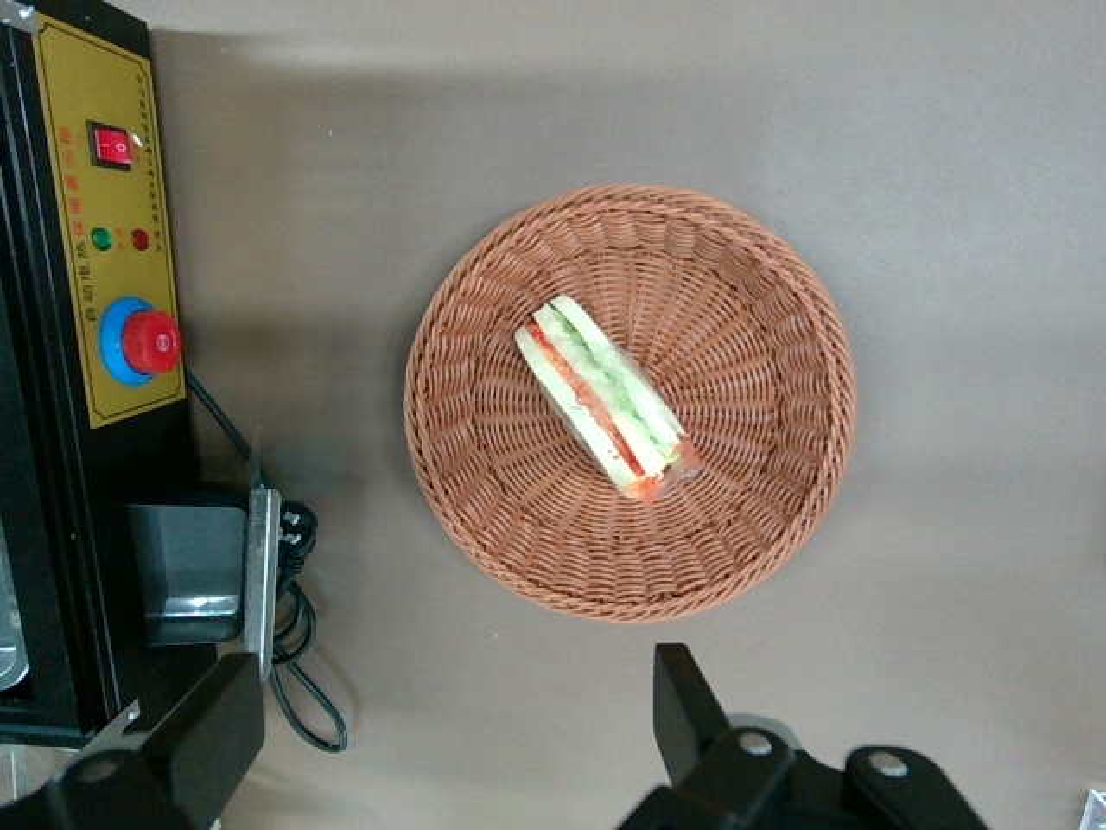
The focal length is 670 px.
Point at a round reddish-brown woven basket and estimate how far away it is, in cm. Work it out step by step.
Position in the image: (761, 502)
Edges: (405, 404), (854, 404)
Size in pixels = 854 - 405 = 449 px
True size: about 29.1 cm
Depth = focal length * true size / size in pixels = 670 * 29.1 / 449 = 43.4 cm
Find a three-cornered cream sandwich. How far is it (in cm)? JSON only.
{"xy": [603, 398], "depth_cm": 39.1}
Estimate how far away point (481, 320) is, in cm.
46.3
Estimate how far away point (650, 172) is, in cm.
45.1
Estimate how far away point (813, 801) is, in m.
0.099
